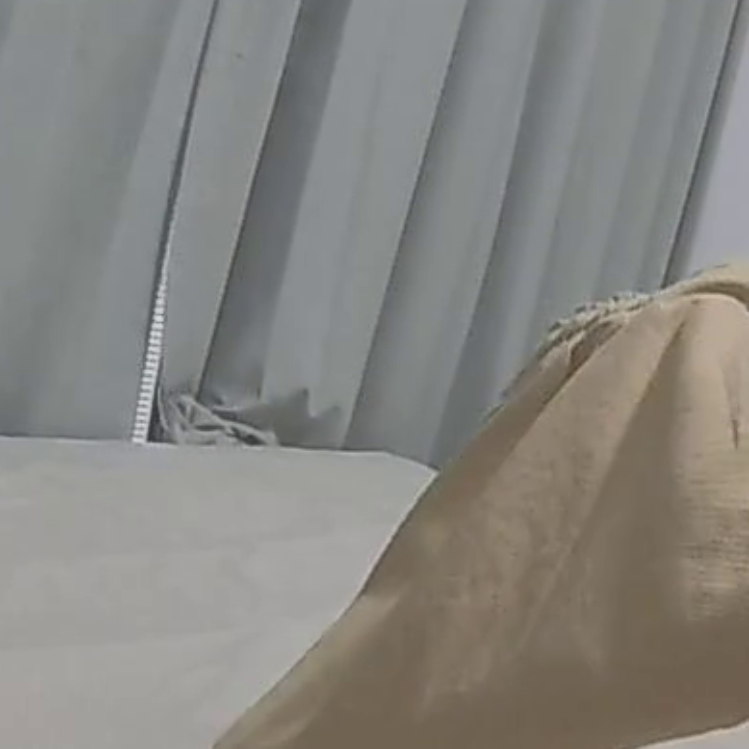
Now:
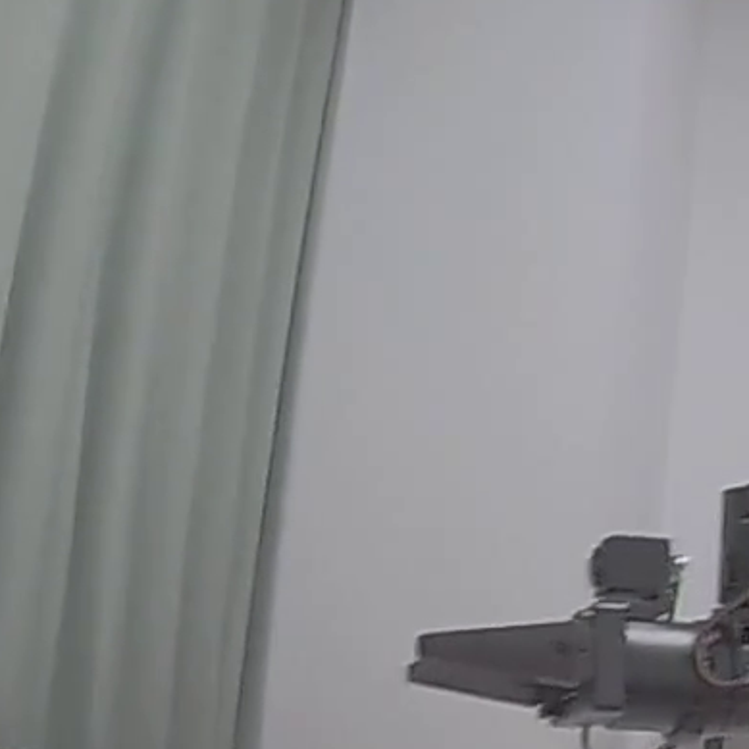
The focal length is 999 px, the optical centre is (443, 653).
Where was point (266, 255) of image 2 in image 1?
[705, 5]
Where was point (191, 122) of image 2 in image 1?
out of view
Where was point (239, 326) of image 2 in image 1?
[672, 73]
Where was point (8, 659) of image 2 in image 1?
[415, 362]
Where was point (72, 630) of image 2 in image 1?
[476, 350]
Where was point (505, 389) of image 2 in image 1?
out of view
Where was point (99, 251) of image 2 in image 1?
out of view
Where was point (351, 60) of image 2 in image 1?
out of view
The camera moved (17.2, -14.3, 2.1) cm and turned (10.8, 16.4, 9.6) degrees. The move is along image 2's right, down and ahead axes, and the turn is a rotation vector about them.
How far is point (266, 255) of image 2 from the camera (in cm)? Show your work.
In image 1: (705, 5)
Lens distortion: too large to triangulate
Estimated depth ≈ 219.5 cm
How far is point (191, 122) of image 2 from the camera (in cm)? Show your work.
In image 1: out of view, so can't triangulate
Estimated depth ≈ 187.7 cm
